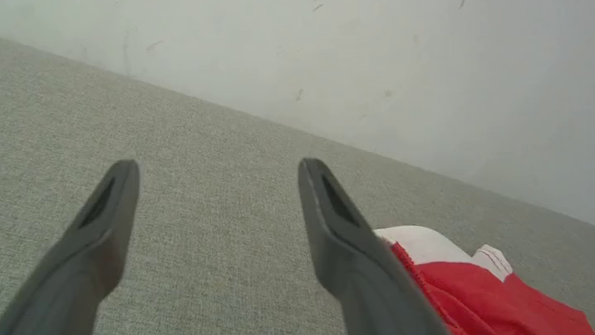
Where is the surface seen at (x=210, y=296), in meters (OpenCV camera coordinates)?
(-0.051, 0.075, 0.237)

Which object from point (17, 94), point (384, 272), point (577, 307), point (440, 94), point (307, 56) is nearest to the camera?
point (384, 272)

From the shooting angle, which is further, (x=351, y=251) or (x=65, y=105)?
(x=65, y=105)

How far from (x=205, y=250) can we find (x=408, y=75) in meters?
0.475

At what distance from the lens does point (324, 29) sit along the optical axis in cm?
58.0

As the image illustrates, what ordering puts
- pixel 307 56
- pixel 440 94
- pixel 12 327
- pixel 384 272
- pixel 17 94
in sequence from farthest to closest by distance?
pixel 440 94 → pixel 307 56 → pixel 17 94 → pixel 384 272 → pixel 12 327

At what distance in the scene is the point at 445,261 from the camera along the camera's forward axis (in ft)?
1.098

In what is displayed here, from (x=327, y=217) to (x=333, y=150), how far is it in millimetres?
389

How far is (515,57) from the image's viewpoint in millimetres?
634

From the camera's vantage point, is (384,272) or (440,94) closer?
(384,272)

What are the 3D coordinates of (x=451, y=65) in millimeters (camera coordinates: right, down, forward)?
(225, -152, 631)

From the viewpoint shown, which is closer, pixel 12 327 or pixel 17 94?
pixel 12 327

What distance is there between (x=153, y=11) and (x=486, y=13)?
0.465 meters

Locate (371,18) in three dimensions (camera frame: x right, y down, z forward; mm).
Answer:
(102, -208, 579)

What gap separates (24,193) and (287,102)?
0.448 m

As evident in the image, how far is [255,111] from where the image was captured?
0.641m

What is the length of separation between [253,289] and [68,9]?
19.60 inches

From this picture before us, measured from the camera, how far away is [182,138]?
0.359 m

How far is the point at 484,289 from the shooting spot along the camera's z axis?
0.317 m

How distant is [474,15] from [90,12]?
53.8 centimetres

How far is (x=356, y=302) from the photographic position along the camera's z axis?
7.8 centimetres

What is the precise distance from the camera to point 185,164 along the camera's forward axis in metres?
0.326

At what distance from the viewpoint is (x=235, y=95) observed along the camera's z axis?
621 millimetres
